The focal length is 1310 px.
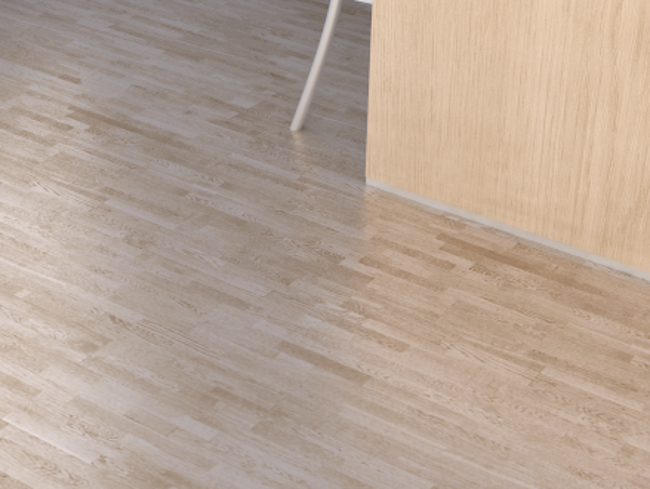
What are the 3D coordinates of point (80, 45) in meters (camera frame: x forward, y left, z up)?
(3.70, 0.68, 0.55)

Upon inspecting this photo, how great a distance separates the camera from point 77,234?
2804mm

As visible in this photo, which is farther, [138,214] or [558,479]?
[138,214]

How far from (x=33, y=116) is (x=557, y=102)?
1361 millimetres

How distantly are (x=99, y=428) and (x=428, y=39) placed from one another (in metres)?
1.08

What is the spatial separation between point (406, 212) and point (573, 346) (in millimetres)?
585

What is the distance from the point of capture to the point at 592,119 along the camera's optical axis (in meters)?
2.61

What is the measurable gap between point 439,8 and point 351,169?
52cm

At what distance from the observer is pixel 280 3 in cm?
402

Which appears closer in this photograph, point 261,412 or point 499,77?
point 261,412

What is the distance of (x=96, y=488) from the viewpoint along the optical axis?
2.12 m

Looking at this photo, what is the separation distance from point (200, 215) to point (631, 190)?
0.93 metres

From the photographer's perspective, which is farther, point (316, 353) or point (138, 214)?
point (138, 214)

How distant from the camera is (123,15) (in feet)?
12.8

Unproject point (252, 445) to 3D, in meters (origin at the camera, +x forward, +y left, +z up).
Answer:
(2.22, 0.12, -0.34)

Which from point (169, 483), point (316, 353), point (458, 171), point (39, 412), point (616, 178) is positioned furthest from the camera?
point (458, 171)

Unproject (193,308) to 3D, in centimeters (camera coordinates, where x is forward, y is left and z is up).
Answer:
(257, 26, -13)

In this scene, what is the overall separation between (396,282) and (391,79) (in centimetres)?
48

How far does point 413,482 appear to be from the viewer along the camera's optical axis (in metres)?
2.14

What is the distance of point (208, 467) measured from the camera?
2.17 metres

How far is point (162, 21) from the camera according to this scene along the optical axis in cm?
387

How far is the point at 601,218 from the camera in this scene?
8.84 feet

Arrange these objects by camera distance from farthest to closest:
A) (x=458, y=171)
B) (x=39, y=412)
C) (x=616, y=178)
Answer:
1. (x=458, y=171)
2. (x=616, y=178)
3. (x=39, y=412)
